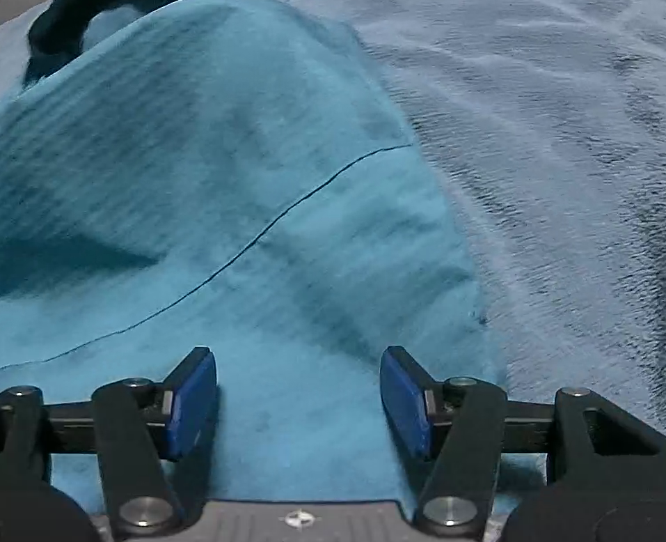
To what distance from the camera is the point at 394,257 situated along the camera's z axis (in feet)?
0.579

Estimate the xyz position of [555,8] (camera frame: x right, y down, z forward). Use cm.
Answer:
(16.7, -18.8, 31.8)

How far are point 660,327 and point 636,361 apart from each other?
0.016m

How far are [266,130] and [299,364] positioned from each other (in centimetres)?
10.2

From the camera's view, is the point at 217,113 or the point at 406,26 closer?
the point at 217,113

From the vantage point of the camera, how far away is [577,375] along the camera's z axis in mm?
147

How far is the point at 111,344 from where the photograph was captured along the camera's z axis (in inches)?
7.13

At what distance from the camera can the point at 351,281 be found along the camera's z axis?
0.177m

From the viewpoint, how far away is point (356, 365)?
164mm

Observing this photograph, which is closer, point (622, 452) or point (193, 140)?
point (622, 452)

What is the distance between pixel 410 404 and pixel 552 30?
300 millimetres

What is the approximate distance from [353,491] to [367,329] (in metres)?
0.061

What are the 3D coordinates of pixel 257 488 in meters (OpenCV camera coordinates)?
(-0.018, 0.056, 0.123)

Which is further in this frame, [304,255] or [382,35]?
[382,35]

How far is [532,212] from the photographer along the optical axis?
19.3 cm

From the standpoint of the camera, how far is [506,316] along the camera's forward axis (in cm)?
16.7

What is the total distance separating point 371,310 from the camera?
0.171 m

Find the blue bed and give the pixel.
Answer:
[642,99]
